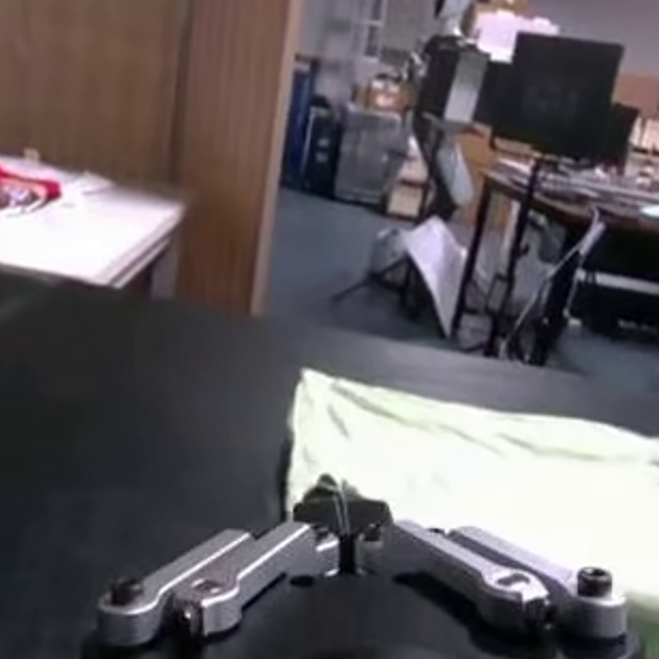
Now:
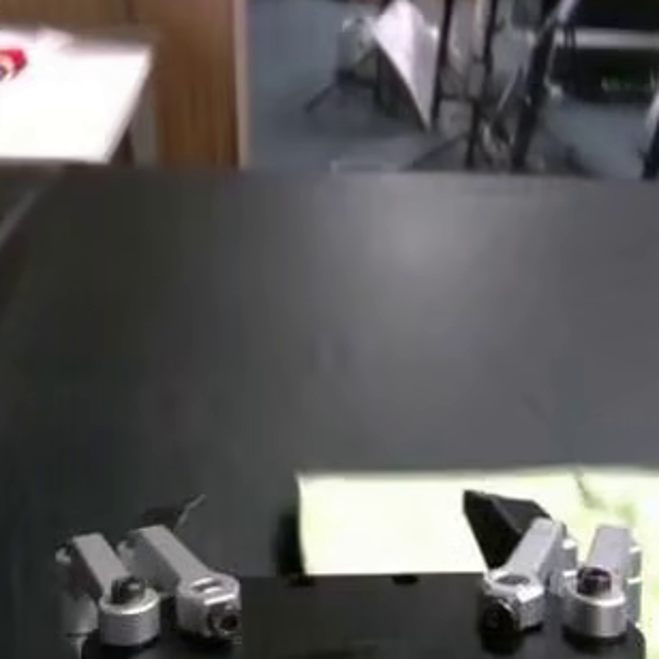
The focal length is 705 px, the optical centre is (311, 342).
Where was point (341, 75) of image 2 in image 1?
[370, 277]
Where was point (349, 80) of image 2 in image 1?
[378, 282]
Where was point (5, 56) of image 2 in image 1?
[40, 185]
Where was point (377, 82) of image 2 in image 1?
[404, 288]
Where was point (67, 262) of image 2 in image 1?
[28, 364]
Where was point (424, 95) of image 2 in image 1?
[447, 305]
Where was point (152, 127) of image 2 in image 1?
[174, 274]
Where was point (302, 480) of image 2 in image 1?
hidden
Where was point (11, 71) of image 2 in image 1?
[42, 198]
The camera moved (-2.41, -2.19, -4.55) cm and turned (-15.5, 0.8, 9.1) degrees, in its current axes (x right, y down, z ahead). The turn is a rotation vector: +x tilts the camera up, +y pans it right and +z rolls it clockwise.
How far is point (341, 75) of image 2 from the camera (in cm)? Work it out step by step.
In image 1: (370, 277)
Lens distortion: small
Corrected for the turn = (370, 277) rotated by (15.5, -0.8, -9.1) degrees = (336, 67)
Disparity in y = 67 - 75 = -8 px, too small to triangulate
Depth by eye ≈ 362.9 cm
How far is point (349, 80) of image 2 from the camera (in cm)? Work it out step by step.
In image 1: (378, 282)
Lens distortion: small
Corrected for the turn = (378, 282) rotated by (15.5, -0.8, -9.1) degrees = (345, 71)
Disparity in y = 71 - 80 = -9 px, too small to triangulate
Depth by eye ≈ 368.0 cm
